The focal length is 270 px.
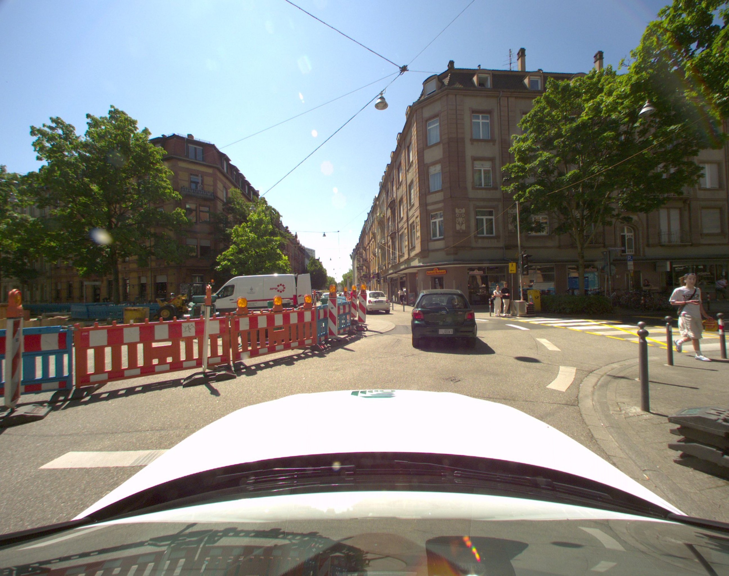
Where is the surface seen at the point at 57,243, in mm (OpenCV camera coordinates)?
(-24815, -3361, 21659)

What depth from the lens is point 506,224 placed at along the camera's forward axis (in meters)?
19.8

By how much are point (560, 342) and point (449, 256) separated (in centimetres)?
1285

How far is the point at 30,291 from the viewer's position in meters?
39.3

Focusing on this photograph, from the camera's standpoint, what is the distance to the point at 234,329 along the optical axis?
566 cm

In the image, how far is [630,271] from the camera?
800 inches

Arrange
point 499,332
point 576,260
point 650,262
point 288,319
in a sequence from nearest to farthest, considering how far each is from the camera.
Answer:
1. point 288,319
2. point 499,332
3. point 576,260
4. point 650,262

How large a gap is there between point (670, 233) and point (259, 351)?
3008 cm

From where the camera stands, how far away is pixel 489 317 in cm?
1453

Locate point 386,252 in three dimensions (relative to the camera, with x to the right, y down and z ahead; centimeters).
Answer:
(250, -484, 4013)

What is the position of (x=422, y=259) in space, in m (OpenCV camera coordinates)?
(4.28, -2.17, 21.91)

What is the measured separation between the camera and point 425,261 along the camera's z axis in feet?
69.0

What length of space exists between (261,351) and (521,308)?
1381cm

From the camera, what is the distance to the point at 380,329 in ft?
32.2

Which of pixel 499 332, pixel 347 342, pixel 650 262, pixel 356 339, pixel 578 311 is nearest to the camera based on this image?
pixel 347 342

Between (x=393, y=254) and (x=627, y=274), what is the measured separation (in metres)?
22.5

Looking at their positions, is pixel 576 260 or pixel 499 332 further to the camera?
pixel 576 260

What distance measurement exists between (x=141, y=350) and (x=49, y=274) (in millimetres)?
42275

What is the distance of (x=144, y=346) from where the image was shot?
26.9ft

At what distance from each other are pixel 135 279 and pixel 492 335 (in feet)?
124

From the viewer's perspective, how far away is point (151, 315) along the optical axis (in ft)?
49.4

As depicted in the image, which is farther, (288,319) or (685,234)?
(685,234)

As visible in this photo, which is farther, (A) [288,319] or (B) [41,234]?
(B) [41,234]
